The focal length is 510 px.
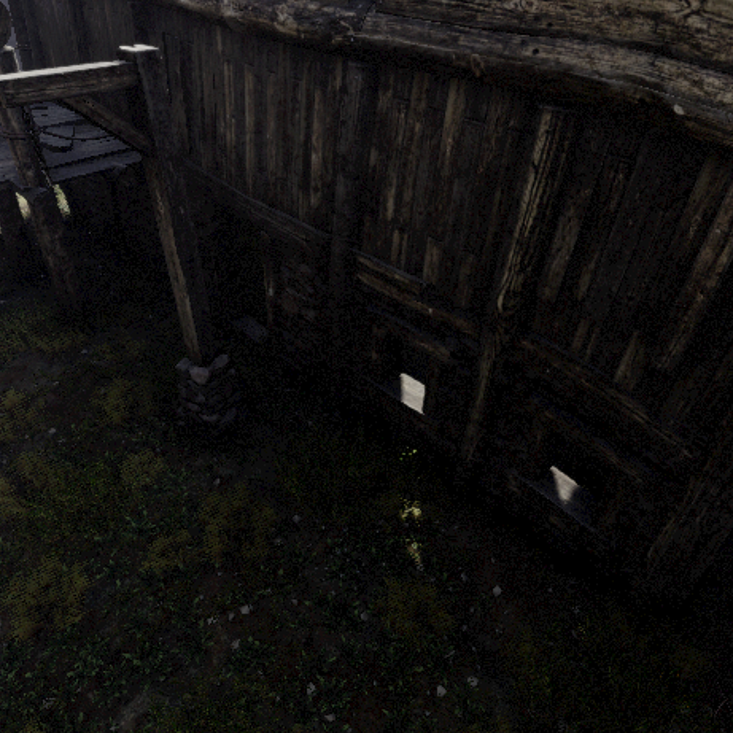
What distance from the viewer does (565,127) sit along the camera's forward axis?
4273mm

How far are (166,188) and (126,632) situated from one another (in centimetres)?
469

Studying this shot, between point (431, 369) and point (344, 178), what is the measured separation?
100.0 inches

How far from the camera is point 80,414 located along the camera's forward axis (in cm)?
790

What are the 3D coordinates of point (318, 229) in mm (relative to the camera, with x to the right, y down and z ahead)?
(-640, -1861, 7053)

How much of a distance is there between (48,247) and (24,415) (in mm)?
2949

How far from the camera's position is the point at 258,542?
20.3ft

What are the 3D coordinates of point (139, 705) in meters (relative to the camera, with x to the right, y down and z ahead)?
(-2.16, 3.23, 4.75)

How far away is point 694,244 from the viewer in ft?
13.0

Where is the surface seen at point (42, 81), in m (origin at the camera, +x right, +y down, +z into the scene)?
(-2.60, -2.29, 4.25)

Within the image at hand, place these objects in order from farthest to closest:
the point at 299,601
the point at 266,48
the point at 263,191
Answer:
the point at 263,191 > the point at 266,48 > the point at 299,601

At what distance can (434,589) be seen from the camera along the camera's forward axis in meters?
5.53

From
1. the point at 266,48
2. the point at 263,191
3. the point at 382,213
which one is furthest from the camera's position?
the point at 263,191

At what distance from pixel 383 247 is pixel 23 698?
234 inches

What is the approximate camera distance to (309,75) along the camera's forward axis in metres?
6.21

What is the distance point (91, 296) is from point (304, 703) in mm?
9057

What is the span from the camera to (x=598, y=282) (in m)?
4.56

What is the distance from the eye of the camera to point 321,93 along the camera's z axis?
6.15m

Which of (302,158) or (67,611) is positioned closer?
(67,611)

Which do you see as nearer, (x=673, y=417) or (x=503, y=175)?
(x=673, y=417)

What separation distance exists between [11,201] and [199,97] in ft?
16.1

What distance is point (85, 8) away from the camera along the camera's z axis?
924cm
